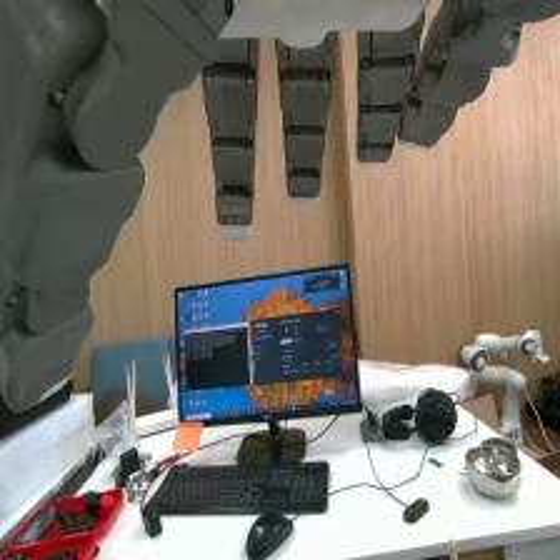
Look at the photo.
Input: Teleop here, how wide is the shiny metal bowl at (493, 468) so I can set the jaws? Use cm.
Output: Around 10.8 centimeters across.
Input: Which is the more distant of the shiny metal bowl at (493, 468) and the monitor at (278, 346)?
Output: My answer is the monitor.
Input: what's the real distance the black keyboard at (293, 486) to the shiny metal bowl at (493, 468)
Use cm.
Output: Approximately 44.7 centimeters.
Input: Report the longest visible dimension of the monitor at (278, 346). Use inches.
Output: Around 21.5 inches, longest side.
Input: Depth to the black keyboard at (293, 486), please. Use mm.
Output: The depth is 833 millimeters.
